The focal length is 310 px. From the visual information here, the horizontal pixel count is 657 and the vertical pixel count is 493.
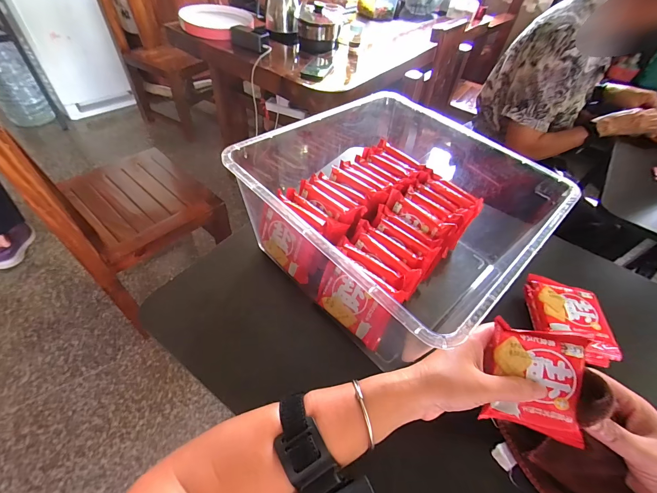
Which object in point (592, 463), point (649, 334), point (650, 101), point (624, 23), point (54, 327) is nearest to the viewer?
point (592, 463)

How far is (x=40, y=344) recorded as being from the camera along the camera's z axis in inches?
42.01

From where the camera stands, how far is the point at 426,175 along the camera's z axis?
1.504ft

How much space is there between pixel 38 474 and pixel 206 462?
3.352 ft

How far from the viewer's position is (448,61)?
1.010m

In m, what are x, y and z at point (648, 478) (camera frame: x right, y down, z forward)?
(0.246, 0.178, 0.236)

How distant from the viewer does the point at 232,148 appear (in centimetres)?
34.1

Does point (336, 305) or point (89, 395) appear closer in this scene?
point (336, 305)

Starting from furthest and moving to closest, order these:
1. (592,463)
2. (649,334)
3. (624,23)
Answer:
(624,23) > (649,334) > (592,463)

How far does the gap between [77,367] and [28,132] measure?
1.893 metres

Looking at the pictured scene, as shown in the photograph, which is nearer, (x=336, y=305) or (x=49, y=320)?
(x=336, y=305)

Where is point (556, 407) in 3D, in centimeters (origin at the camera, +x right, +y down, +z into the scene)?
(19.1, 13.4, 25.8)

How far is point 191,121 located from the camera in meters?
2.014

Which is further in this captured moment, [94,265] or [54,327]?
[54,327]

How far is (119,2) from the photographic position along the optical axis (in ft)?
6.172

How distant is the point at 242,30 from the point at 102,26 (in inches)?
60.22

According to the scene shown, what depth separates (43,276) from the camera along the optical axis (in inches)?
49.28

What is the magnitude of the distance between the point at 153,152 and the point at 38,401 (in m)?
0.898

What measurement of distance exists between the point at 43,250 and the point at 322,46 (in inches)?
57.28

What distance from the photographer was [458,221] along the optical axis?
410 mm

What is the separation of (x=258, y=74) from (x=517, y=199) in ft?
3.121

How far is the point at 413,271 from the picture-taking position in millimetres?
348

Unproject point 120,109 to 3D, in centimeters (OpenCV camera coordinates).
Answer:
(-150.1, -99.0, 222.4)
